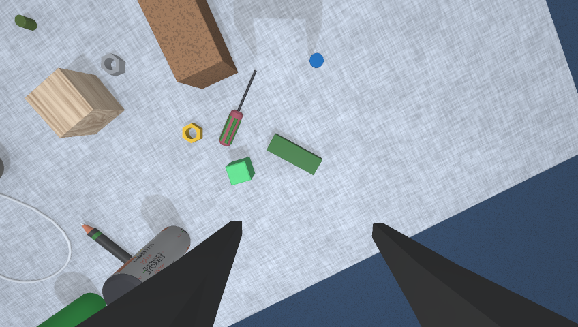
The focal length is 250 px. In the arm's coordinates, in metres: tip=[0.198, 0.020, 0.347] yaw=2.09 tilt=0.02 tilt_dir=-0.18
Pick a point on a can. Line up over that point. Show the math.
Can: pixel (147, 262)
Where the gripper would land: (297, 151)
Offset right in the image ≈ -0.187 m
Offset up in the image ≈ -0.134 m
Image right, in the arm's axes = (cos(yaw), sin(yaw)) = (cos(2.09), sin(2.09)) = (-0.496, 0.868)
Image up, in the arm's axes = (-sin(yaw), cos(yaw)) = (-0.868, -0.496)
Move = offset right × image right + offset up × image up = -0.187 × (-0.496, 0.868) + (-0.134) × (-0.868, -0.496) = (0.209, -0.096) m
New position = tip + move = (0.198, 0.020) + (0.209, -0.096) = (0.407, -0.076) m
Distance to move = √(0.209² + (-0.096)²) = 0.230 m
Lined up to begin with (within 0.02 m)? 0.230 ≥ 0.02, so no
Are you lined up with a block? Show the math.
Block: pixel (294, 154)
Where the gripper would land: (297, 151)
Offset right in the image ≈ -0.005 m
Offset up in the image ≈ -0.004 m
Image right, in the arm's axes = (cos(yaw), sin(yaw)) = (cos(2.09), sin(2.09)) = (-0.496, 0.868)
Image up, in the arm's axes = (-sin(yaw), cos(yaw)) = (-0.868, -0.496)
Move = offset right × image right + offset up × image up = -0.005 × (-0.496, 0.868) + (-0.004) × (-0.868, -0.496) = (0.006, -0.002) m
New position = tip + move = (0.198, 0.020) + (0.006, -0.002) = (0.204, 0.018) m
Distance to move = √(0.006² + (-0.002)²) = 0.006 m
Lined up (within 0.02 m)? 0.006 < 0.02, so yes
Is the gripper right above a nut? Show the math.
Nut: pixel (187, 133)
Where the gripper would land: (297, 151)
Offset right in the image ≈ -0.167 m
Offset up in the image ≈ 0.022 m
Image right, in the arm's axes = (cos(yaw), sin(yaw)) = (cos(2.09), sin(2.09)) = (-0.496, 0.868)
Image up, in the arm's axes = (-sin(yaw), cos(yaw)) = (-0.868, -0.496)
Move = offset right × image right + offset up × image up = -0.167 × (-0.496, 0.868) + 0.022 × (-0.868, -0.496) = (0.064, -0.156) m
New position = tip + move = (0.198, 0.020) + (0.064, -0.156) = (0.262, -0.136) m
Distance to move = √(0.064² + (-0.156)²) = 0.169 m
Lined up (within 0.02 m)? 0.169 ≥ 0.02, so no
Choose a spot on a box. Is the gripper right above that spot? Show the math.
Box: pixel (189, 41)
Where the gripper would land: (297, 151)
Offset right in the image ≈ -0.126 m
Offset up in the image ≈ 0.132 m
Image right, in the arm's axes = (cos(yaw), sin(yaw)) = (cos(2.09), sin(2.09)) = (-0.496, 0.868)
Image up, in the arm's axes = (-sin(yaw), cos(yaw)) = (-0.868, -0.496)
Move = offset right × image right + offset up × image up = -0.126 × (-0.496, 0.868) + 0.132 × (-0.868, -0.496) = (-0.052, -0.175) m
New position = tip + move = (0.198, 0.020) + (-0.052, -0.175) = (0.146, -0.155) m
Distance to move = √((-0.052)² + (-0.175)²) = 0.183 m
Lined up (within 0.02 m)? 0.183 ≥ 0.02, so no
